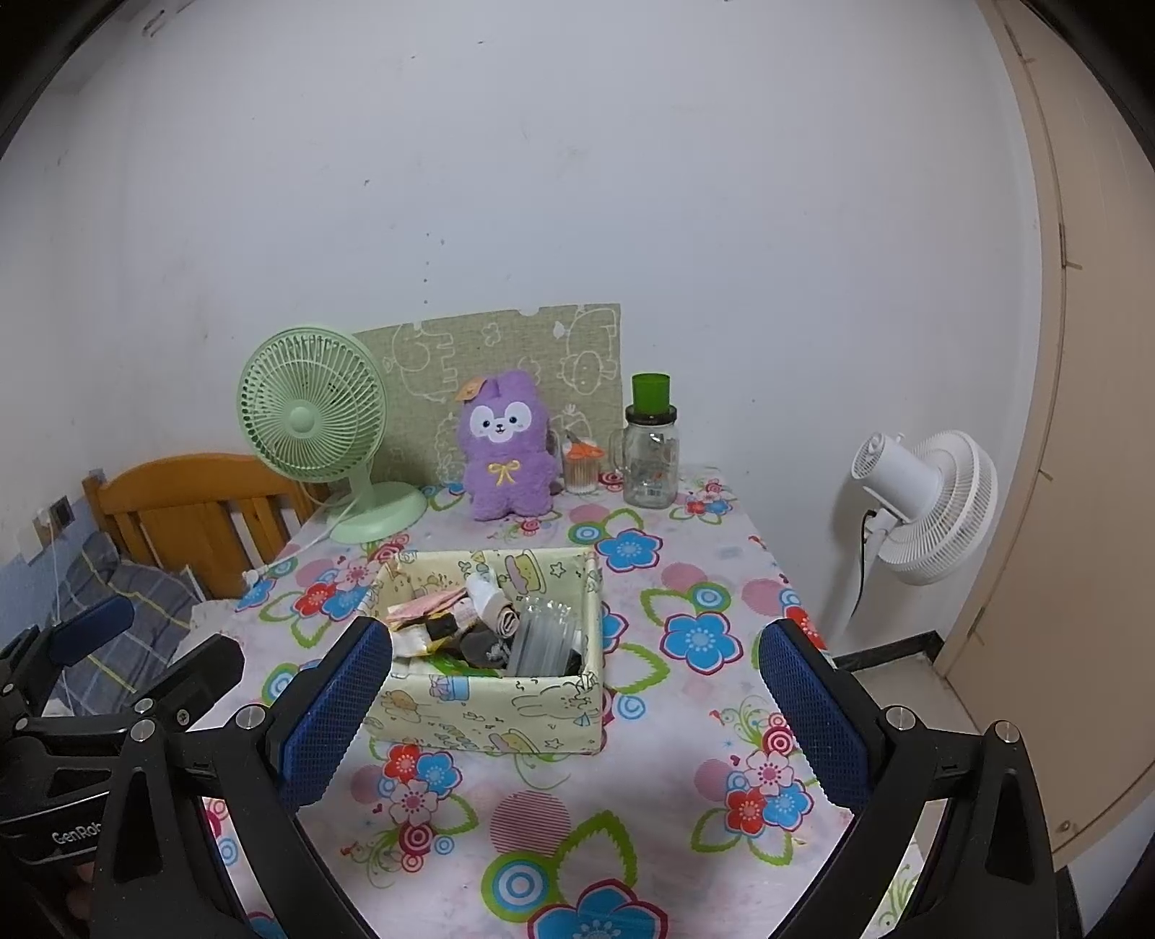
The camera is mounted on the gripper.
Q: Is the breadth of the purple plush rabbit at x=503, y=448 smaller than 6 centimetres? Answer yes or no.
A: no
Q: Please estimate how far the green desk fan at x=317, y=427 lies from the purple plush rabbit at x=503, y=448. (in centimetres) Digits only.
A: 25.9
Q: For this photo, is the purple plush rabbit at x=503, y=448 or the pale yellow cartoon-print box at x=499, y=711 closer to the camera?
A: pale yellow cartoon-print box
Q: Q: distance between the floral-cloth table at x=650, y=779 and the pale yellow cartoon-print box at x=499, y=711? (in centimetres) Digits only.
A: 12.7
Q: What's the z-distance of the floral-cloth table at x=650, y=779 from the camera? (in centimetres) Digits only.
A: 28.0
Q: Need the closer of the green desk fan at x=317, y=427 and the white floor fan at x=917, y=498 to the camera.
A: green desk fan
